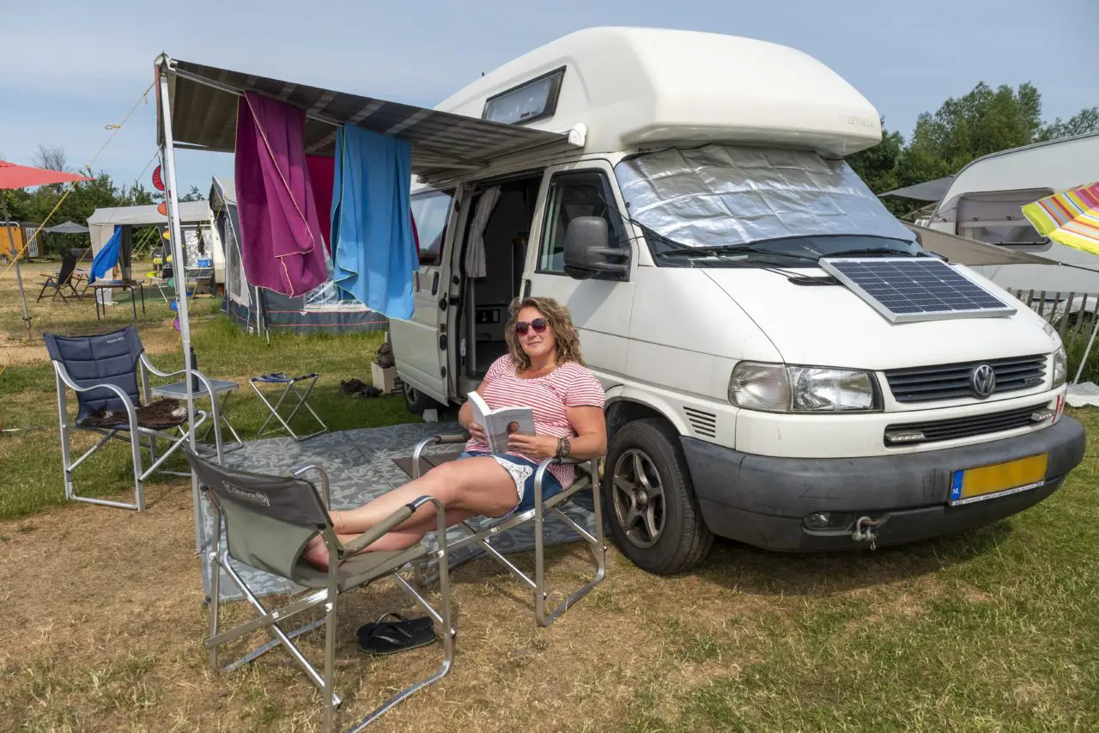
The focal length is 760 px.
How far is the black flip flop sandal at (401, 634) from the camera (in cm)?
321.1
